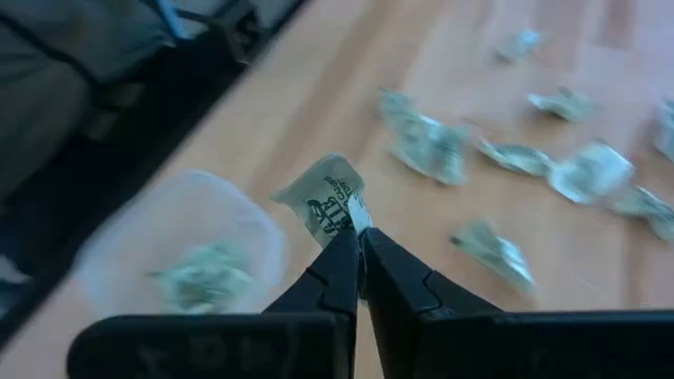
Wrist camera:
**What depth would a depth sensor at the camera report for the spot at (518, 35) in centimeters? Use a full sentence.**
The spot at (518, 35) has a depth from the camera of 33.2 cm.

**What depth would a depth sensor at the camera report for the spot at (206, 171) in centimeters? Use a full sentence.**
The spot at (206, 171) has a depth from the camera of 26.4 cm.

**What depth would a depth sensor at the camera report for the spot at (268, 255) in centimeters? Use a full sentence.**
The spot at (268, 255) has a depth from the camera of 22.3 cm.

**What depth would a depth sensor at the camera report for the spot at (143, 282) in centimeters? Use a full sentence.**
The spot at (143, 282) has a depth from the camera of 21.8 cm.

**What depth would a depth sensor at the camera report for the spot at (135, 88) in centimeters? Use a full sentence.**
The spot at (135, 88) has a depth from the camera of 55.4 cm.

